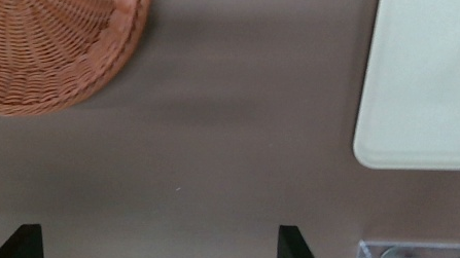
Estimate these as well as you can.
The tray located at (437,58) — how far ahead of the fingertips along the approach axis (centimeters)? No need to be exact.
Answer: About 29cm along the axis.
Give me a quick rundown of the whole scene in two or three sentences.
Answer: A plain grey-brown surface fills most of the view, with part of an orange-brown woven basket at the top left and a pale, round-cornered flat item at the right. Two dark gripper tips poke in along the bottom edge, and part of something clear and boxy shows at the bottom right.
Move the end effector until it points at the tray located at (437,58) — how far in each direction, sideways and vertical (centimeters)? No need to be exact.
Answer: Move 29cm to the right and 6cm up.
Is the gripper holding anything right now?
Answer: No, nothing between the fingers.
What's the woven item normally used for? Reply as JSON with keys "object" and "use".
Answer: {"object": "woven basket", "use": "holding or carrying small items such as bread or fruit"}
